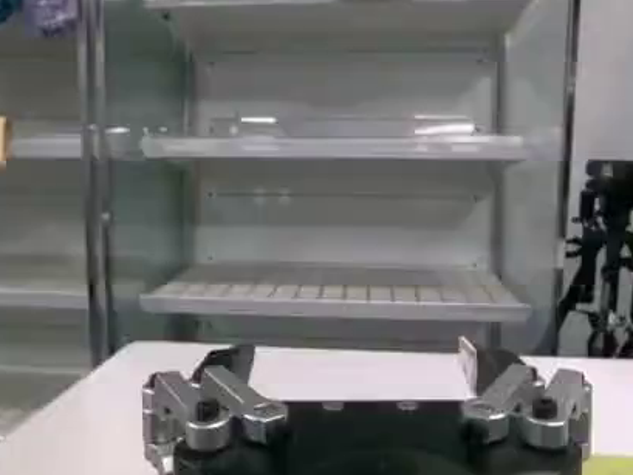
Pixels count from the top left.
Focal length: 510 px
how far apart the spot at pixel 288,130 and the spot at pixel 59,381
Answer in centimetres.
100.7 centimetres
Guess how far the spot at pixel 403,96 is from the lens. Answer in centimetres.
149.0 centimetres
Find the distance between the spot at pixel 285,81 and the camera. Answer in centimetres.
151.1 centimetres
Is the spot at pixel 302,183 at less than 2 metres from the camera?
Yes
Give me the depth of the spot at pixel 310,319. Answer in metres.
1.518 metres
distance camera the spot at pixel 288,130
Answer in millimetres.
1526 millimetres
